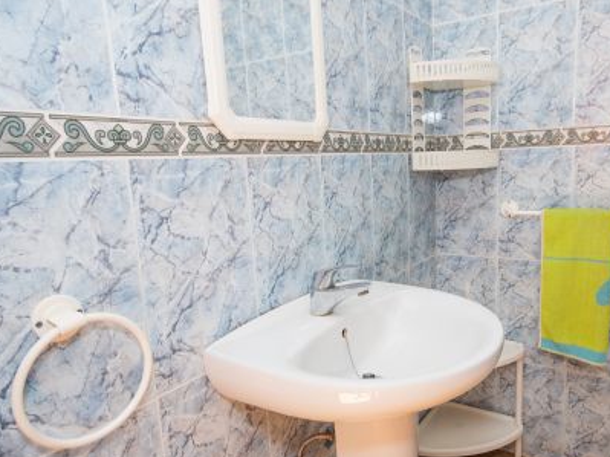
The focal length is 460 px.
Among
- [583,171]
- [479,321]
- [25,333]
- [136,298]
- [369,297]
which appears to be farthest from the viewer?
[583,171]

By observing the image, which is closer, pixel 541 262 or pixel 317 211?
pixel 317 211

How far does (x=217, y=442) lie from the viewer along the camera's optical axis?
3.21 ft

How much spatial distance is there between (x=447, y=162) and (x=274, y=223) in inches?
31.9

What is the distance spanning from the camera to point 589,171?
1521 millimetres

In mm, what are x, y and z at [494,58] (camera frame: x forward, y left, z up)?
(1673, -730, 652)

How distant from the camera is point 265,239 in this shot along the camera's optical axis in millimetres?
1074

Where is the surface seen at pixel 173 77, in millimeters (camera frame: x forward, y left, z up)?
(879, 235, 277)

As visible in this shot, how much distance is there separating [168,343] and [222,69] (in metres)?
0.54

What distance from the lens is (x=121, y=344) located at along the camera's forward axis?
82 cm

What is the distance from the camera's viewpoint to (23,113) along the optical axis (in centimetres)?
70

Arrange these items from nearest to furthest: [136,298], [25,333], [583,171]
[25,333] → [136,298] → [583,171]

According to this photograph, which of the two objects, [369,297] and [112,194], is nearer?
[112,194]

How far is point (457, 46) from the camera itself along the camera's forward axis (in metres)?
1.75

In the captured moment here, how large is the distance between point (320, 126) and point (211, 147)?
0.35 meters

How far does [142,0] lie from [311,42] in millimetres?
475

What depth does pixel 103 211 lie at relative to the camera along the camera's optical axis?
0.78 metres

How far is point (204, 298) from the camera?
945mm

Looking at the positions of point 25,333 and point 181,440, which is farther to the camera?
point 181,440

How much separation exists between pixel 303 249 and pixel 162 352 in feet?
1.44

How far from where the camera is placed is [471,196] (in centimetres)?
181

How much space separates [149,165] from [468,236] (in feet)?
4.57

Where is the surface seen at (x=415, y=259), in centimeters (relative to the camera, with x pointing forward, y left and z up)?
(176, -44, -12)
